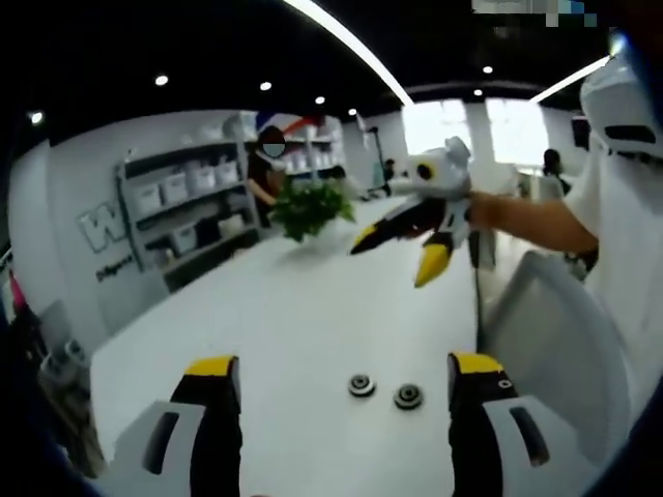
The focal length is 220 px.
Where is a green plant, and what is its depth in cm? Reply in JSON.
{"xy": [307, 206], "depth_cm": 86.8}
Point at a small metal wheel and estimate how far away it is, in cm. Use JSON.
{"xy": [408, 398], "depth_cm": 25.7}
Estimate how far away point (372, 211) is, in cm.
152.8
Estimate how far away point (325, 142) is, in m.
4.033
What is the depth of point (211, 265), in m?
2.482
